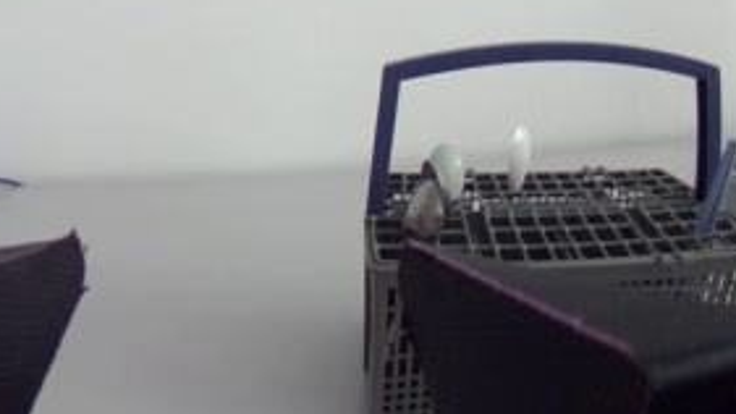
From where this photo was taken, how far away is the basket near x=567, y=231 (cm)?
Answer:
31.6
What depth does the camera see the spot at x=124, y=19 at (cm)?
Answer:
69.7
Guess how far the spot at x=150, y=179 is from the lens. In cm, please.
Answer:
77.5
Estimate depth: the spot at x=77, y=336. In cm, please.
Answer:
41.5
Distance from camera to the spot at x=480, y=182 minus distance to the spot at x=713, y=82: what is it (cm)?
Answer:
8.8
If I'm looking through this camera, how far away is the spot at x=732, y=69 (cm)?
Answer:
92.5
I need to know if the spot at x=488, y=310 is closer than 5 cm to the camera. Yes or no?
Answer:
No
